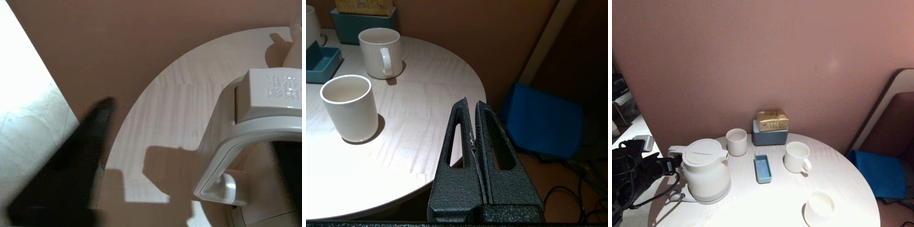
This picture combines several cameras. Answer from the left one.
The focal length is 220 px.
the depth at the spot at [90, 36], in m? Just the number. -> 0.455
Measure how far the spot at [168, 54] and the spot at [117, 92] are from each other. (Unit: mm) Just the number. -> 179
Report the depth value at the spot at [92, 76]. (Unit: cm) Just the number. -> 54.4
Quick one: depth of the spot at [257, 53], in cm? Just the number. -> 36.6
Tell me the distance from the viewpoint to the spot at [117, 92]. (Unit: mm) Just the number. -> 595
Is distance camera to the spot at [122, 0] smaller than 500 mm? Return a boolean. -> True
